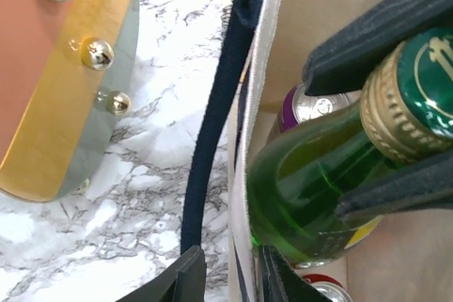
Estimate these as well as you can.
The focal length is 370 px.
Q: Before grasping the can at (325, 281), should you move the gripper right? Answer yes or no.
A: yes
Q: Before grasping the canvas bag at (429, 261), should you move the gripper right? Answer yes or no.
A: yes
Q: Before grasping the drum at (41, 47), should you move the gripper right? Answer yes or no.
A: no
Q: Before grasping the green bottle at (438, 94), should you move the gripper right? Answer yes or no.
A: yes
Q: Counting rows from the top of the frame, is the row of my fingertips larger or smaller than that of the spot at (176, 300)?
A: The row number is smaller for the fingertips.
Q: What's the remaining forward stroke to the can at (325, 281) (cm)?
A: The gripper's remaining advance to be level with the can at (325, 281) is 5.8 centimeters.
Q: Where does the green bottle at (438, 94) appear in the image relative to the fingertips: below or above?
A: In the image, the green bottle at (438, 94) is above the fingertips.
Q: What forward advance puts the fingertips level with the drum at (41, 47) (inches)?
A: Ignoring sideways offset, the drum at (41, 47) is ahead of the fingertips along the gripper's axis by 5.1 inches.
